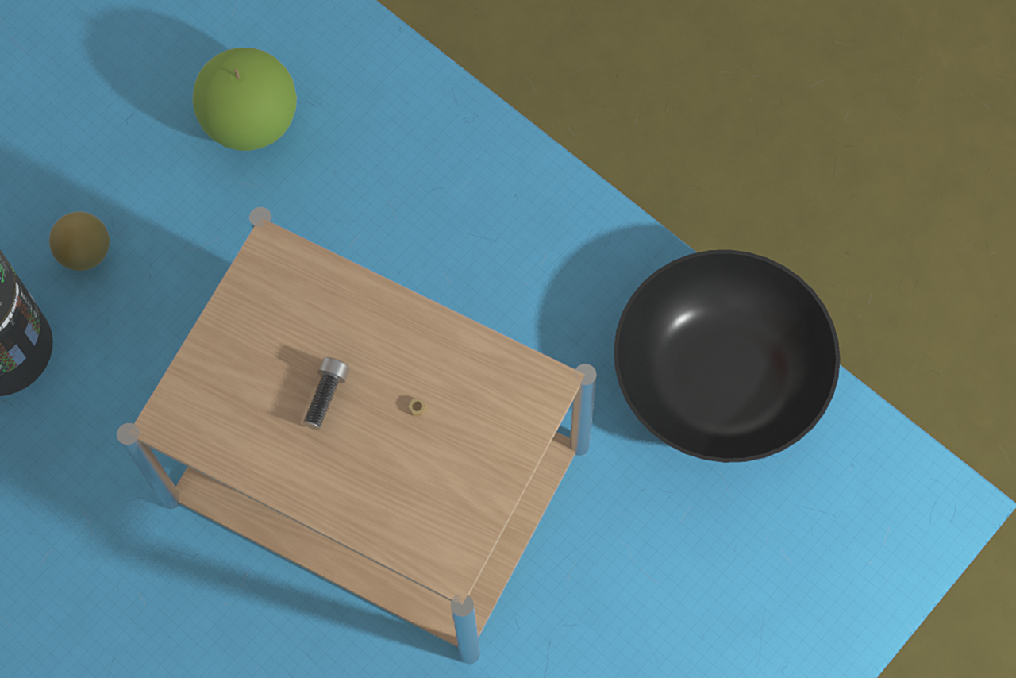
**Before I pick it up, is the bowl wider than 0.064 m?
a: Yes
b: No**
a

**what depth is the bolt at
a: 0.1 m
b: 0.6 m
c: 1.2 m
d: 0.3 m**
c

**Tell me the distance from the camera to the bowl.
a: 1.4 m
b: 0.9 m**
a

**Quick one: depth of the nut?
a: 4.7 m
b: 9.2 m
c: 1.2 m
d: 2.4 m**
c

